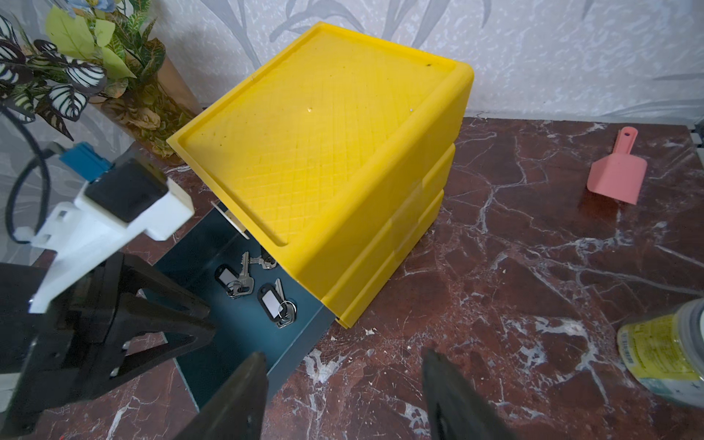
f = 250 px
Query: If this photo were rotated a quarter turn anticlockwise, which part would the key near x=245, y=280 end up in, bottom or top?
[A] bottom [B] top
Result: A
Query: To centre the key near x=245, y=280 in the photo, should the camera be panned left or right?
[A] right [B] left
Result: B
Query: To shove the bottom drawer near x=213, y=245 toward the middle of the image, which side of it do you press on, left or right?
[A] left [B] right
Result: A
